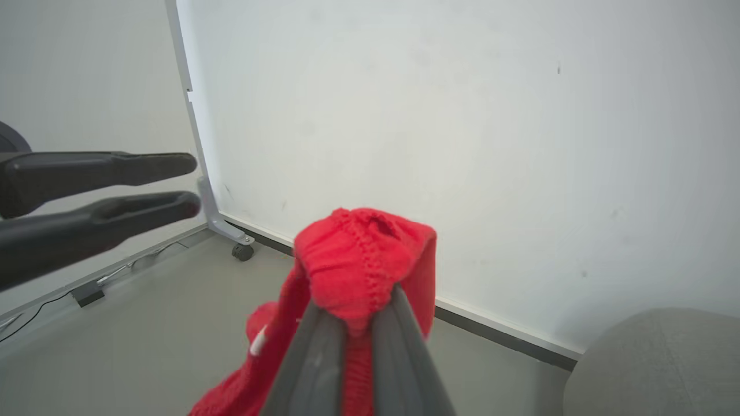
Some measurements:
Relative to the camera, point (487, 236) sits at a depth of 22.6 inches.
The distance from the camera to point (650, 255) is 17.5 inches.
The actual distance between point (273, 125) and point (650, 255) is close to 33.2 inches.
The camera's distance to point (598, 297) comes out to 20.2 inches.
When point (273, 125) and point (553, 213) are compared by camera distance, the farther is point (273, 125).
Point (97, 52) lies at a distance from point (553, 213) of about 40.6 inches.
Point (97, 52) lies at roughly 23.2 inches from the camera.
